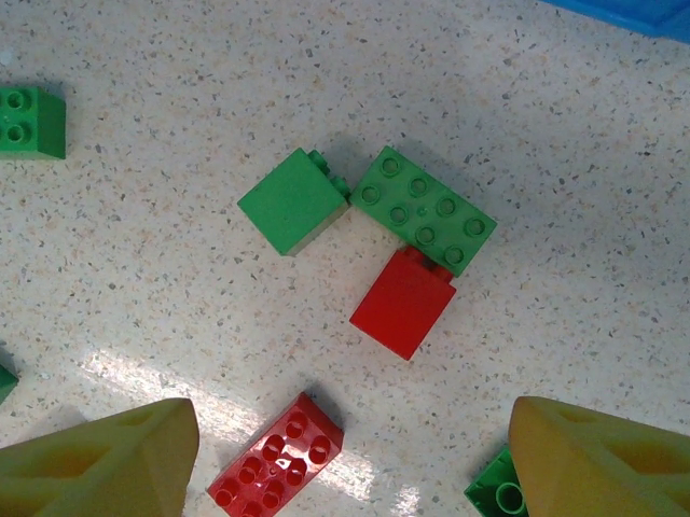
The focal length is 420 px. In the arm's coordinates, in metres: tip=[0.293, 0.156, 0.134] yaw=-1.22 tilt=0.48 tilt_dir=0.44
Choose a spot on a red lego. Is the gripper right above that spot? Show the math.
Red lego: pixel (303, 441)
Where the gripper would land: (363, 335)
Offset right in the picture: about -0.028 m
Offset up in the picture: about -0.048 m
Picture right, in the arm's axes = (cos(yaw), sin(yaw)) = (cos(-1.22), sin(-1.22)) = (0.344, -0.939)
Picture up, in the arm's axes = (-sin(yaw), cos(yaw)) = (0.939, 0.344)
Move = offset right * picture right + offset up * picture up = -0.028 * (0.344, -0.939) + (-0.048) * (0.939, 0.344) = (-0.055, 0.010) m
Goal = tip + move = (0.293, 0.156) + (-0.055, 0.010) = (0.238, 0.166) m
Length of the move = sqrt((-0.055)^2 + 0.010^2) = 0.056 m
Lined up (within 0.02 m)? 0.056 >= 0.02, so no
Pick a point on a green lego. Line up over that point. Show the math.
Green lego: pixel (396, 193)
Where the gripper would land: (363, 335)
Offset right in the picture: about 0.017 m
Offset up in the picture: about 0.069 m
Picture right, in the arm's axes = (cos(yaw), sin(yaw)) = (cos(-1.22), sin(-1.22)) = (0.344, -0.939)
Picture up, in the arm's axes = (-sin(yaw), cos(yaw)) = (0.939, 0.344)
Move = offset right * picture right + offset up * picture up = 0.017 * (0.344, -0.939) + 0.069 * (0.939, 0.344) = (0.071, 0.008) m
Goal = tip + move = (0.293, 0.156) + (0.071, 0.008) = (0.364, 0.164) m
Length of the move = sqrt(0.071^2 + 0.008^2) = 0.071 m
Lined up before the move (within 0.02 m)? 0.071 >= 0.02, so no
